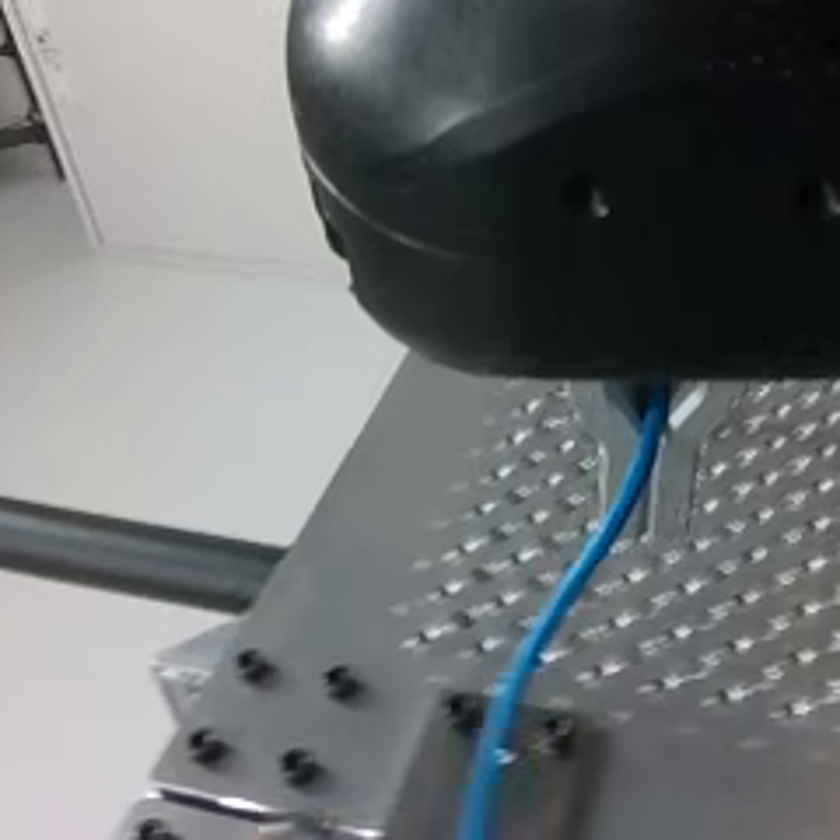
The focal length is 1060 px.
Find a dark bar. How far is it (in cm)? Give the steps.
Pixel: (117, 554)
Endpoints: (35, 574), (47, 508)
Size in the image = √((47 - 35)² + (574 - 508)²) = 67 px
Real size ≈ 2.7 cm
Distance = focal length · real size / size in the image = 1060 · 2.7 / 67 = 42.7 cm
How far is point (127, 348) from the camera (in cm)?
164.8
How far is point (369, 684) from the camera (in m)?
0.338
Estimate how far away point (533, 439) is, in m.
0.423
